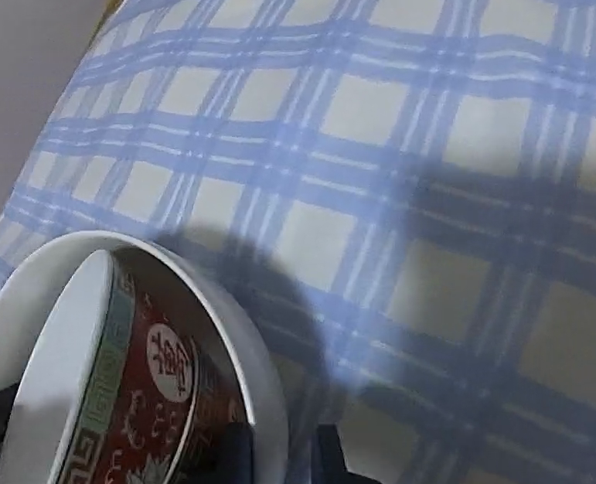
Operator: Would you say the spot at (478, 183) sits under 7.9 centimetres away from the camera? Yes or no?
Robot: no
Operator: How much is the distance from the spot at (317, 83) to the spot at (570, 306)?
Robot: Roughly 13.1 centimetres.
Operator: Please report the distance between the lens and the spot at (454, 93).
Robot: Depth: 16.3 centimetres.
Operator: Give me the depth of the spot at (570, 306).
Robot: 12.1 centimetres or so.
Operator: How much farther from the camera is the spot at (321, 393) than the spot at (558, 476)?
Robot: Around 4.4 centimetres deeper.
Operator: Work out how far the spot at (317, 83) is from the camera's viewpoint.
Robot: Roughly 19.4 centimetres.
